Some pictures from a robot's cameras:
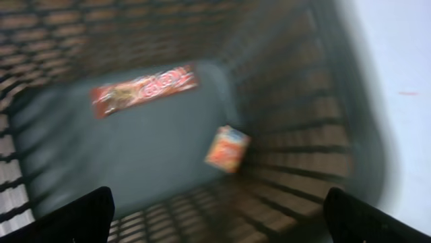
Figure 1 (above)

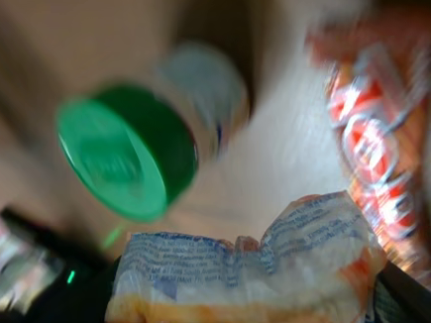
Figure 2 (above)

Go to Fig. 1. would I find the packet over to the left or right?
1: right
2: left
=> 2
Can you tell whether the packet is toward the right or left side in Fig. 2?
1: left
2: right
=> 2
